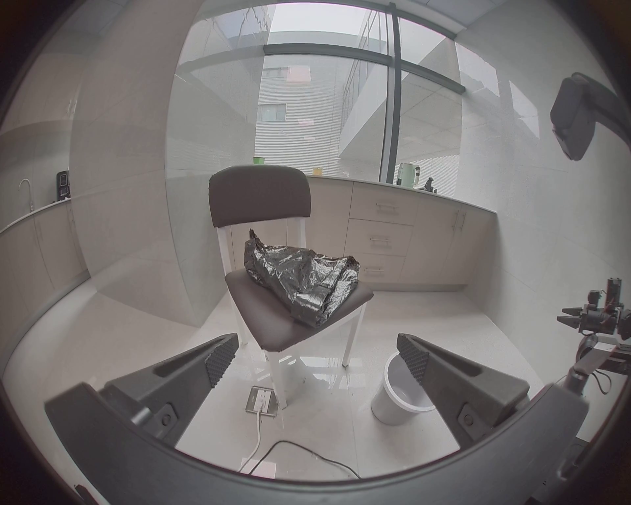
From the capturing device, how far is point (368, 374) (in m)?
0.651

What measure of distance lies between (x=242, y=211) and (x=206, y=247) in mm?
479

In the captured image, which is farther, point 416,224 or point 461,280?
point 461,280

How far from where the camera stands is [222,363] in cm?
7.5

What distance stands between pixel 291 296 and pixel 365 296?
0.769 ft

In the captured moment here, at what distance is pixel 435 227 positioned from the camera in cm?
101.6

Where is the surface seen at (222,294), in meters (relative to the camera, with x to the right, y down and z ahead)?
(-0.620, 0.282, 1.046)

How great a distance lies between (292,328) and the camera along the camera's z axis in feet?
1.153

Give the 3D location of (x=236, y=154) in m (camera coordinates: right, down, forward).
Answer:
(-0.545, -0.689, 1.029)

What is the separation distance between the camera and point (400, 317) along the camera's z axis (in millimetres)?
1011

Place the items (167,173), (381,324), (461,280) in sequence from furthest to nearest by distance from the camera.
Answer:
(461,280)
(381,324)
(167,173)

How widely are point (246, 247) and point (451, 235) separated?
1.323 m

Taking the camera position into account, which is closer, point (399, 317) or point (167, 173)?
point (167, 173)

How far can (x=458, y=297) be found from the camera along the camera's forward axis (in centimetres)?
122.4

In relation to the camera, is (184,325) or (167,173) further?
(184,325)

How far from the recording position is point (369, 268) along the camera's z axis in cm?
115.0

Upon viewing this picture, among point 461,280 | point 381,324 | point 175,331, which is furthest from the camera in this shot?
point 461,280

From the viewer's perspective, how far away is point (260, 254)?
1.527ft

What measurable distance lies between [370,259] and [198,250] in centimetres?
104.0

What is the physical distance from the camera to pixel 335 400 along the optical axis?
54.0 cm

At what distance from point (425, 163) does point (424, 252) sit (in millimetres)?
1092

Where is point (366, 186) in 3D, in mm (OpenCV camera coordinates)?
(303, -390, 935)

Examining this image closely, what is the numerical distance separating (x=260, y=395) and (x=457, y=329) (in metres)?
1.224
